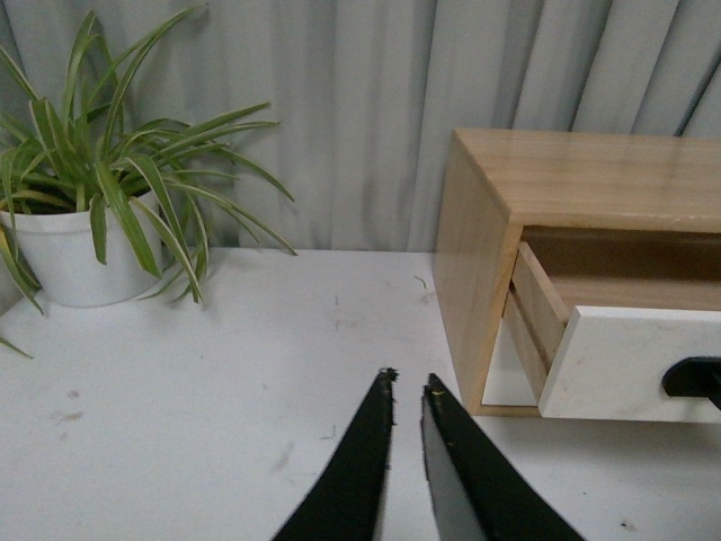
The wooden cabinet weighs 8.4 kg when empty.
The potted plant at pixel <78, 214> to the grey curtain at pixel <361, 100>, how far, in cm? About 35.3 cm.
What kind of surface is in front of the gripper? A white tabletop with some marks
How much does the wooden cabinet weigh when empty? The wooden cabinet weighs 8.4 kg when empty.
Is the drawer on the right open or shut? The drawer is open.
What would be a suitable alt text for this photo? A gripper points across a white table towards a leafy potted plant and a small wooden cabinet, with a pale curtain behind.
